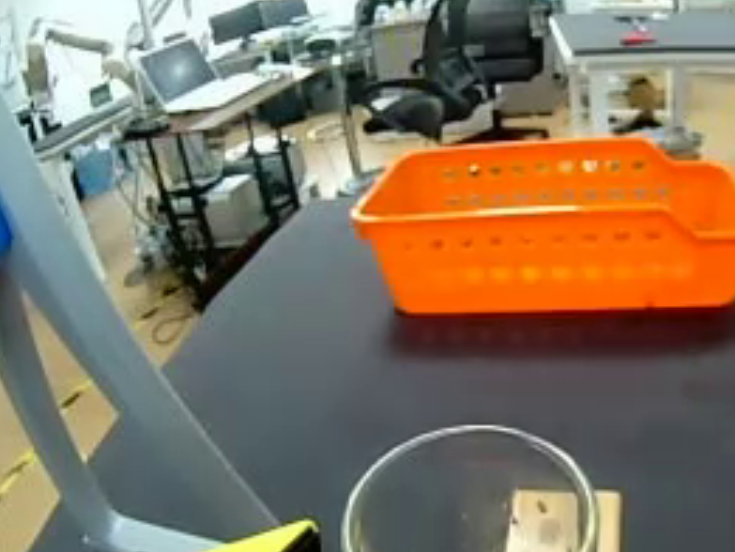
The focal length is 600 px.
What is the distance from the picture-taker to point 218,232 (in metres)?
2.588

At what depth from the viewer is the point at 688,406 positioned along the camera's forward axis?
0.305 meters

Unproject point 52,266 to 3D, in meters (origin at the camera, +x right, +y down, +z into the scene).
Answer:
(-0.113, -0.005, 0.190)

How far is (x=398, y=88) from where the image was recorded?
92.03 inches

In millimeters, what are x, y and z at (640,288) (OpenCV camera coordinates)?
(190, 8, 388)

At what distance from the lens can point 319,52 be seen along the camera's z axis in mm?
2394

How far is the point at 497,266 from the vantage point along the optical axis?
41.0 cm

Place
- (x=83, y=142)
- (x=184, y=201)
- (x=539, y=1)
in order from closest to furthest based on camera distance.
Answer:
(x=184, y=201)
(x=83, y=142)
(x=539, y=1)

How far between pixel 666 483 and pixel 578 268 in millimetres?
169

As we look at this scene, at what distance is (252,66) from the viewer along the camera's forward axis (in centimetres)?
519.0

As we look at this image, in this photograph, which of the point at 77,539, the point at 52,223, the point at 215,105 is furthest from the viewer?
the point at 215,105

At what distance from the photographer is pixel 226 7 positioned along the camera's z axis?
220.13 inches

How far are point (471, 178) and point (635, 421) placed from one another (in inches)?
11.04

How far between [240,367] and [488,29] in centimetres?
301.5

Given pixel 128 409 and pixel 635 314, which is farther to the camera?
pixel 635 314

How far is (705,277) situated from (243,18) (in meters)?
5.897

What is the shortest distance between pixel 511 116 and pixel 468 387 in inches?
143.13

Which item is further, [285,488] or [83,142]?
[83,142]

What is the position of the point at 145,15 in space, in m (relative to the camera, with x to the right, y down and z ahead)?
(-1.213, -1.301, 2.717)

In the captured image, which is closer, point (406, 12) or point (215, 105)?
point (215, 105)

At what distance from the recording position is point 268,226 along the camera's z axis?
2.683m

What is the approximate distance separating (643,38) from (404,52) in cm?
228.2

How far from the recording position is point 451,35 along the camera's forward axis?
94.51 inches
